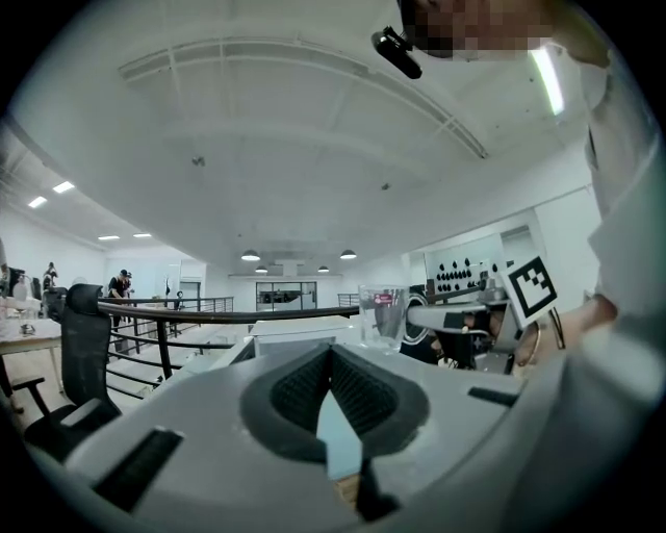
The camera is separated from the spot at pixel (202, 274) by 462cm.
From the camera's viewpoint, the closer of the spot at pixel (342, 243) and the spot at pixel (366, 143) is the spot at pixel (366, 143).
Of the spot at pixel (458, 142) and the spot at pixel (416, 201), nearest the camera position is the spot at pixel (458, 142).
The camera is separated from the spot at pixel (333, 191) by 378cm.
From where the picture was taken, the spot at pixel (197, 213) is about 308cm away.
